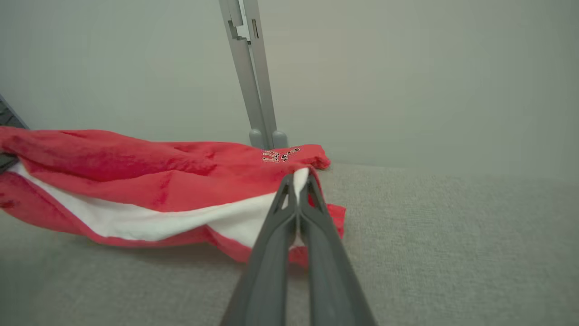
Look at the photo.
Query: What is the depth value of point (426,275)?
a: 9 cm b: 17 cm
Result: b
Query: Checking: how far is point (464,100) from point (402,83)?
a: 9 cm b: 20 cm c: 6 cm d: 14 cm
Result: d
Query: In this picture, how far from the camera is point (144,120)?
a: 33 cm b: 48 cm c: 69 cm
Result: c
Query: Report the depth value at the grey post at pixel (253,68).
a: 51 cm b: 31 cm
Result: a
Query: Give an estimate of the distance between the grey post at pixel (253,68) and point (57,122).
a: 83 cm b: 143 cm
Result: a
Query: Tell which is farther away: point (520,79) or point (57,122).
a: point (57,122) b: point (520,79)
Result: a
